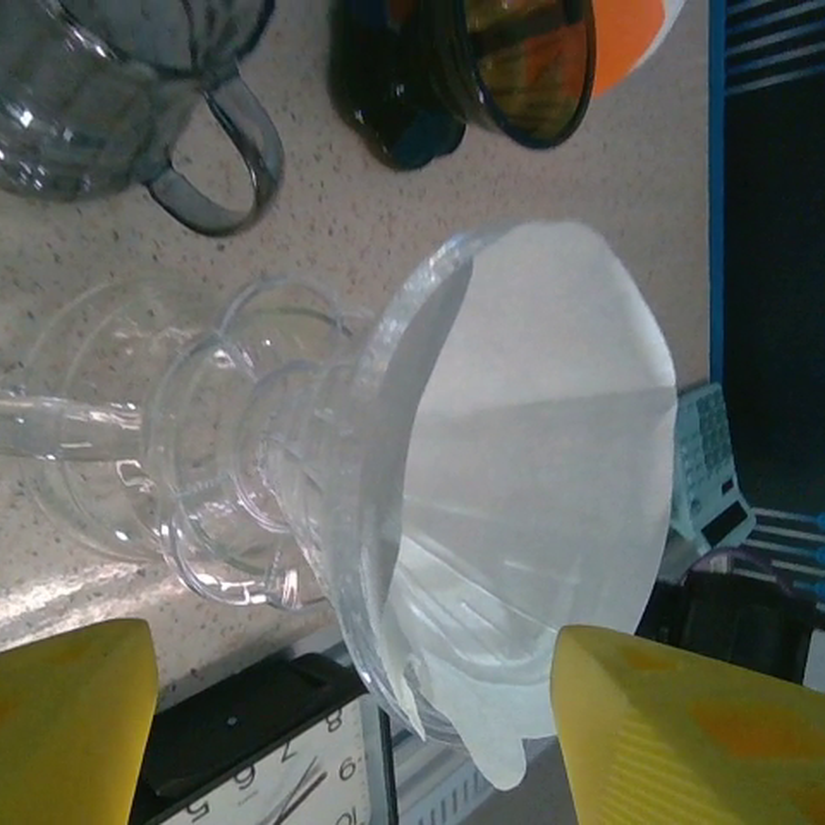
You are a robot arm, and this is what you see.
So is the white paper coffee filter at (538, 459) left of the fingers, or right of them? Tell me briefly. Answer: My answer: right.
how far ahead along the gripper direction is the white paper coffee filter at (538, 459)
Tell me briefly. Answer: About 7.7 cm along the axis.
